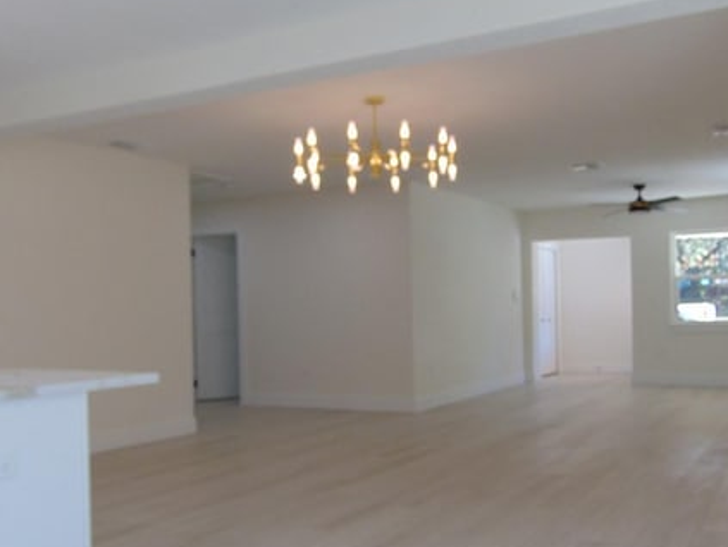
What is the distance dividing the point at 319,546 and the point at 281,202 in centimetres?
586

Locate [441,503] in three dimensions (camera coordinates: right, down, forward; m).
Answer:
(0.43, 1.26, 4.41)

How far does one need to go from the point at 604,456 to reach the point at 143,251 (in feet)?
13.2

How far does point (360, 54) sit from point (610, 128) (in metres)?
3.10

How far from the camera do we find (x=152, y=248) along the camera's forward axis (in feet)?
22.9

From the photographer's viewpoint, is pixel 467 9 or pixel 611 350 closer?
pixel 467 9

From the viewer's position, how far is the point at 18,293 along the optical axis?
19.0ft

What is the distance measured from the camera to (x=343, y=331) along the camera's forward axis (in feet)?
28.5

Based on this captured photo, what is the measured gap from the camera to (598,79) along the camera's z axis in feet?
15.7

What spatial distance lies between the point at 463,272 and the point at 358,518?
5.70 meters

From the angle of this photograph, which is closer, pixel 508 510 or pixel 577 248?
pixel 508 510

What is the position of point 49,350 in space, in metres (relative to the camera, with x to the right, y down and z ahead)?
(-2.32, 0.57, 6.00)

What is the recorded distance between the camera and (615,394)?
31.0 feet

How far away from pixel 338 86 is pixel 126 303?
2.89m

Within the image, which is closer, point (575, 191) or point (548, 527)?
point (548, 527)

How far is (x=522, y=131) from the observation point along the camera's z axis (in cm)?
614

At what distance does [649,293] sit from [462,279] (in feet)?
9.18

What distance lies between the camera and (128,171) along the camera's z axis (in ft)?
22.3

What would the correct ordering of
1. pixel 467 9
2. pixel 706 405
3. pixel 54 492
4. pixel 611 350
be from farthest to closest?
pixel 611 350 > pixel 706 405 > pixel 467 9 > pixel 54 492

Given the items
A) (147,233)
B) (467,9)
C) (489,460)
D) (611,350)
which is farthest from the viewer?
(611,350)

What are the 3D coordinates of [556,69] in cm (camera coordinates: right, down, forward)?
(107, -113, 456)

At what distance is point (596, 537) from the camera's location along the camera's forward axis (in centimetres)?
368

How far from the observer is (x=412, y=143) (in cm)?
642
